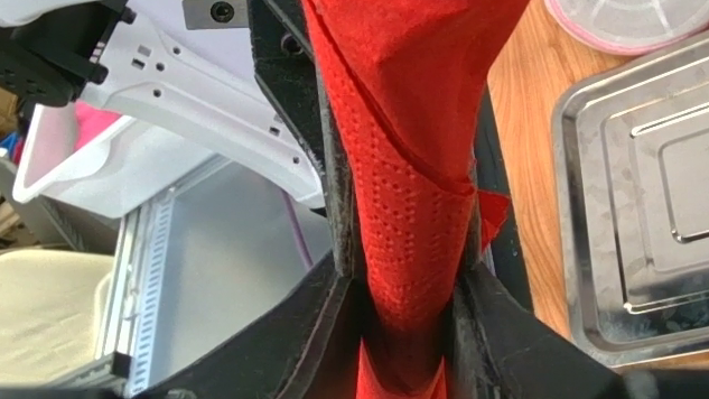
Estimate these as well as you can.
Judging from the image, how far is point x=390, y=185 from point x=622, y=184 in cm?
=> About 51.1 centimetres apart.
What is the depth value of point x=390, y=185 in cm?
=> Somewhere near 10.6 centimetres.
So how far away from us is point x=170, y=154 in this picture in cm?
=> 99.5 centimetres, roughly.
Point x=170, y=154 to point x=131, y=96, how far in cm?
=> About 50.4 centimetres apart.
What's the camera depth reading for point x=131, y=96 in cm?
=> Around 50.0 centimetres.
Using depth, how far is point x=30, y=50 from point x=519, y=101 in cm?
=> 42.6 centimetres or so.
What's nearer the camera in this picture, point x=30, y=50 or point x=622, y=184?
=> Closer: point x=30, y=50
